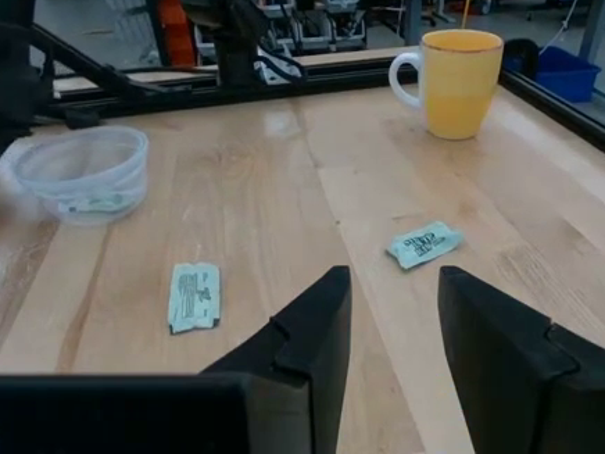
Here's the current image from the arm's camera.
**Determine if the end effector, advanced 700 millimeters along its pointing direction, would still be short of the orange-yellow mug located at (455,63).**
No

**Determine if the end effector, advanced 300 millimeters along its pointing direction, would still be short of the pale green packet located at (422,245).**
No

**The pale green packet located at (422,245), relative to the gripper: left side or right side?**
right

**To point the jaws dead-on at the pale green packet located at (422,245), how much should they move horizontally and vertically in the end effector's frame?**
Right: 45 millimeters and down: 93 millimeters

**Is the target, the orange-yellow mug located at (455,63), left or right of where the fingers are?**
right

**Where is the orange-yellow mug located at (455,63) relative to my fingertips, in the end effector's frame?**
Right: 94 millimeters, up: 33 millimeters and forward: 365 millimeters

